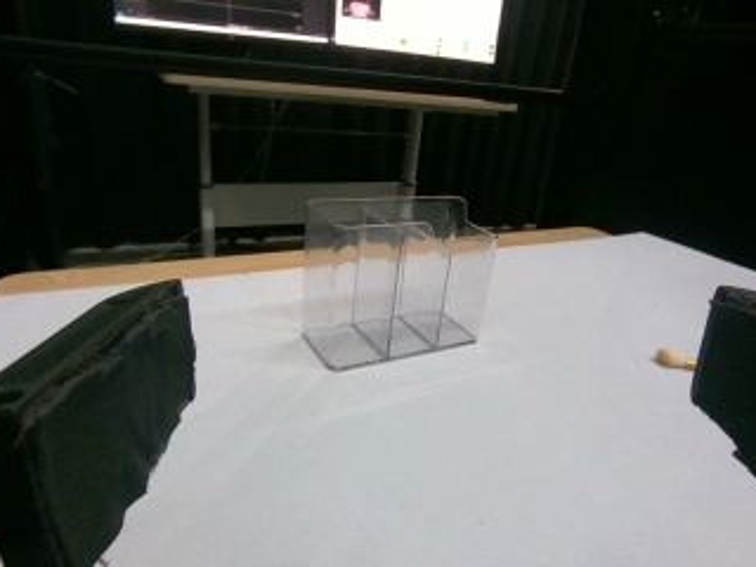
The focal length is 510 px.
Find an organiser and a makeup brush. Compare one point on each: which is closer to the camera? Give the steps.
Organiser: pixel (400, 258), depth ≈ 33.4 cm
Makeup brush: pixel (667, 357), depth ≈ 40.1 cm
Compare the depths: 33.4 < 40.1
Closer: organiser
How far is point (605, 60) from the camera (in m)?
1.49
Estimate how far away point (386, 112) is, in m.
2.17
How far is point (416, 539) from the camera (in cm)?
22.9
